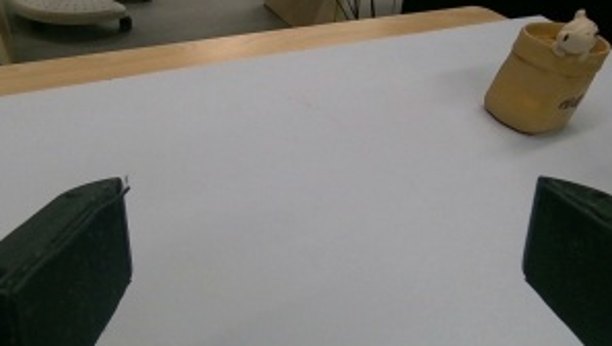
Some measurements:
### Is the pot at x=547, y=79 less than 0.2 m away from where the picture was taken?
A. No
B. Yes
A.

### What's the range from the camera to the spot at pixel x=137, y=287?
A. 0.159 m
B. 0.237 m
B.

